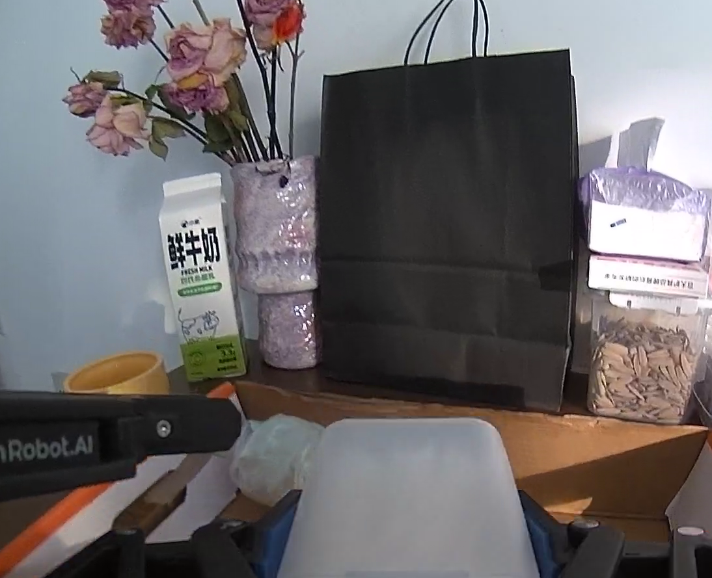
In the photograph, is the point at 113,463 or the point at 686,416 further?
the point at 686,416

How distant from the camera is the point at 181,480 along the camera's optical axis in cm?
27.2

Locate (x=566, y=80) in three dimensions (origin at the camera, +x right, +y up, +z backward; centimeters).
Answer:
(16.4, 18.0, -34.8)

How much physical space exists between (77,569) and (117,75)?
0.66m

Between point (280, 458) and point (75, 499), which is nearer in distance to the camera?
point (75, 499)

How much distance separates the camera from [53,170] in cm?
93.5

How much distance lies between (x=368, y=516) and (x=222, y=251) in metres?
0.46

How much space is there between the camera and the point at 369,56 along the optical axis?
540 millimetres

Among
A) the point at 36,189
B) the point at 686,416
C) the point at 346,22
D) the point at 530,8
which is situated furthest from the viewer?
the point at 36,189

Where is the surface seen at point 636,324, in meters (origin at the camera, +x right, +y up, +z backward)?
(0.234, -0.021, -0.358)

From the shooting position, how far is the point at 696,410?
35.6 cm

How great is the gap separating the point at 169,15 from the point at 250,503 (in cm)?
72.7

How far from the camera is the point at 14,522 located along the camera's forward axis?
0.28 meters

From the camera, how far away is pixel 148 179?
30.58 inches

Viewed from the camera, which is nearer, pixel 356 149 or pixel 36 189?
pixel 356 149

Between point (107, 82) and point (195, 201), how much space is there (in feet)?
0.80

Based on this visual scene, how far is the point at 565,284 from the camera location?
384mm

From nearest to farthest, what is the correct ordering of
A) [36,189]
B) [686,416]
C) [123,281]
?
[686,416], [123,281], [36,189]

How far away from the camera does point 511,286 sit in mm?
416

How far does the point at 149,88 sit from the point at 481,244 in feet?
1.44

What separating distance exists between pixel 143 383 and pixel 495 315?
31.0cm

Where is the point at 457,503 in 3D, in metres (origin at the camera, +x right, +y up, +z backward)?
(0.022, -0.048, -0.099)

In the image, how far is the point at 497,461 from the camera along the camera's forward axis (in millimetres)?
114
